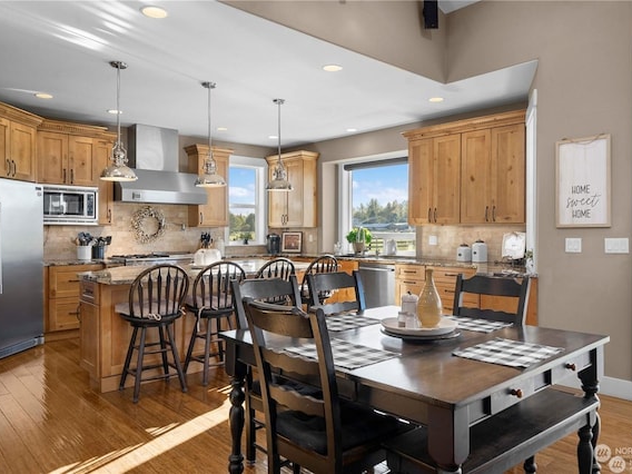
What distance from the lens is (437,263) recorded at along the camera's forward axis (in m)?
5.24

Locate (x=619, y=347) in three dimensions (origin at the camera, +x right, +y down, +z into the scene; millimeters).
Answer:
(2216, 809, 3455)

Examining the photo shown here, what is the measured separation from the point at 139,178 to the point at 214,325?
9.00 feet

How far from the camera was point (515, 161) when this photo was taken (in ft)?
15.8

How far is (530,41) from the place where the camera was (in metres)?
3.88

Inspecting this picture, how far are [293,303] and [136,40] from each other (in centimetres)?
226

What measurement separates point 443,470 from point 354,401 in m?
0.35

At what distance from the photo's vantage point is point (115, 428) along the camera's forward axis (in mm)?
3022

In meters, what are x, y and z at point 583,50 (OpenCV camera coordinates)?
(2.04, -1.42, 3.61)

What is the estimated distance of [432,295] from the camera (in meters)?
2.12

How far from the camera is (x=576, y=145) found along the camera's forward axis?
12.0ft

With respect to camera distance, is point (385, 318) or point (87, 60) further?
point (87, 60)

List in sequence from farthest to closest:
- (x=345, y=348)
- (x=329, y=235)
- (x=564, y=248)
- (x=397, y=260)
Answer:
1. (x=329, y=235)
2. (x=397, y=260)
3. (x=564, y=248)
4. (x=345, y=348)

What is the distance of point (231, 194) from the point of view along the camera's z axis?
25.4 feet

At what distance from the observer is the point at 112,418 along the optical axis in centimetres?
319

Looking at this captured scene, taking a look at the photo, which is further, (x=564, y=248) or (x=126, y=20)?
(x=564, y=248)

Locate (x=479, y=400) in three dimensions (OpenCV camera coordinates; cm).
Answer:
(51, 51, 147)

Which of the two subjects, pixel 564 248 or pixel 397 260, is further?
pixel 397 260

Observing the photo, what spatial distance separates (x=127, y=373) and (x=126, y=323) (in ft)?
1.33

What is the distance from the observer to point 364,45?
3687 millimetres

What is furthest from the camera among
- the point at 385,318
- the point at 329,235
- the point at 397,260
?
the point at 329,235

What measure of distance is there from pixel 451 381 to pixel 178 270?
2776mm

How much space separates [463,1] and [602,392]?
3409 millimetres
